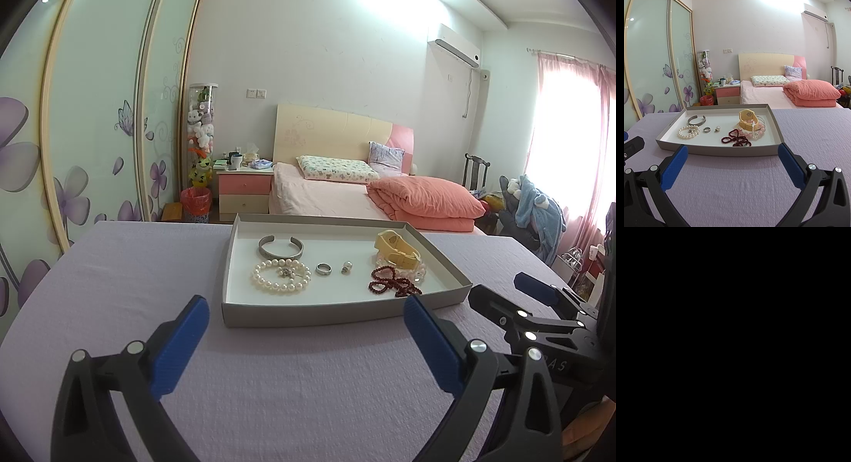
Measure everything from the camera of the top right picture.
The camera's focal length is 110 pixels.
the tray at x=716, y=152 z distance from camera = 0.220 m
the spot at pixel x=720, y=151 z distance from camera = 0.218 m
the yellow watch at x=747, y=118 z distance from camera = 0.336 m
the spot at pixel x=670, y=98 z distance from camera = 1.238 m
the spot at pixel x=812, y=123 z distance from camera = 0.307 m
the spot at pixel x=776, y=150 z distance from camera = 0.211 m
